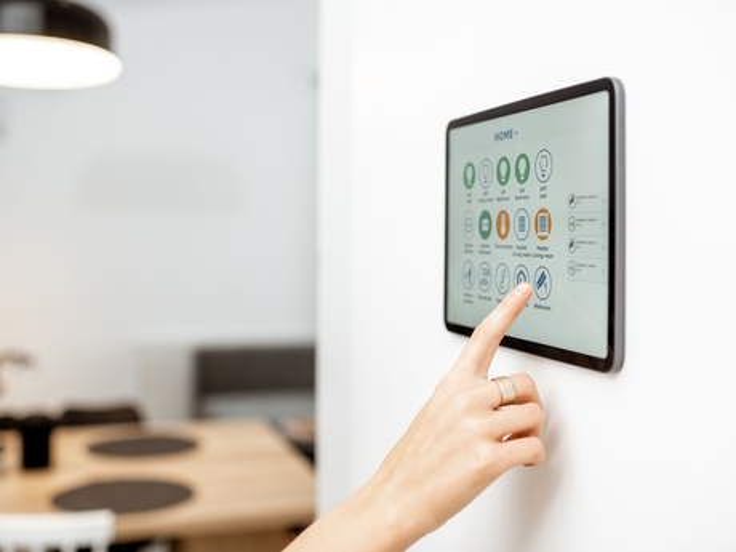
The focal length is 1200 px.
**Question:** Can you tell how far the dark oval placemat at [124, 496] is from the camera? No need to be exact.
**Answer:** Approx. 3.2 m

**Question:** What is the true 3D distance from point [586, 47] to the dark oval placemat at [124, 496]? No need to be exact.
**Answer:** Approx. 2.2 m

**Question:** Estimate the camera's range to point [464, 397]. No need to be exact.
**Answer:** Approx. 1.4 m

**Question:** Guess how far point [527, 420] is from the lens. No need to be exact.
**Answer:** Approx. 1.4 m

